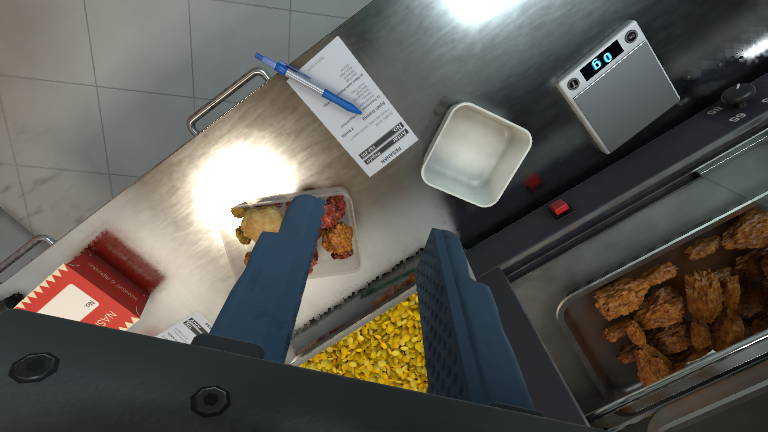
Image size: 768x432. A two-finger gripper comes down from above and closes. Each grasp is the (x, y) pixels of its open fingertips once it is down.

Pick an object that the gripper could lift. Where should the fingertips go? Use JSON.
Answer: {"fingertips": [[306, 96], [319, 70]]}

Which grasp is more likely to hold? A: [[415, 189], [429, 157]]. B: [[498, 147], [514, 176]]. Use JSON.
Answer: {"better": "B", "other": "off_balance"}

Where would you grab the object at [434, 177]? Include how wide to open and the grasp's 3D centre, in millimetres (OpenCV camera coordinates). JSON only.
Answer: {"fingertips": [[442, 199], [458, 168]], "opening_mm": 47, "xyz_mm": [87, -42, 580]}

